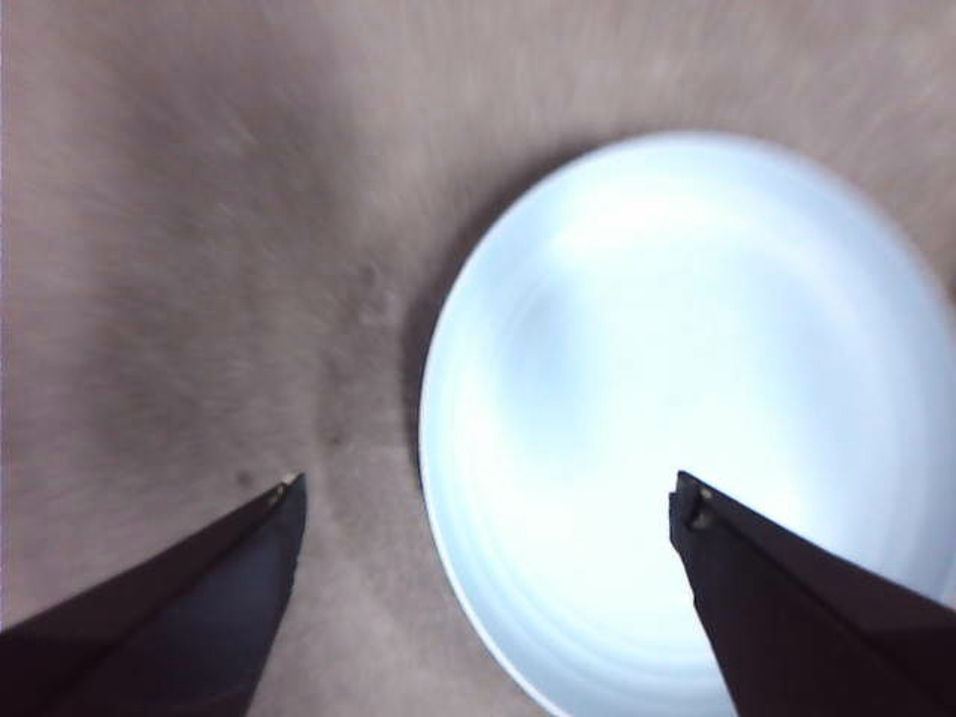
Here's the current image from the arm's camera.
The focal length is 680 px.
Question: Which way, and how far, should the hand shift sideways to be centered on the plate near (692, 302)? Roughly is fine.
Answer: 76 mm to the right

Question: how far forward must the claw go to be level with the plate
Roughly is fine.
Answer: 130 mm

